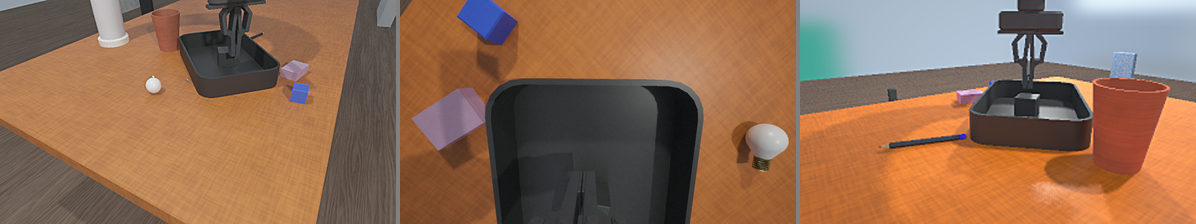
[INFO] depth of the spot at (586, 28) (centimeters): 16.8
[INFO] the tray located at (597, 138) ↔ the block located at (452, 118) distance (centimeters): 13.7
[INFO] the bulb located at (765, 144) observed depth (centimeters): 16.6
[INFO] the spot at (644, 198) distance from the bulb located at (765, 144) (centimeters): 13.0
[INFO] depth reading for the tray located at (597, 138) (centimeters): 18.6
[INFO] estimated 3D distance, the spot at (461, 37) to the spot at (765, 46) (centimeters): 29.5
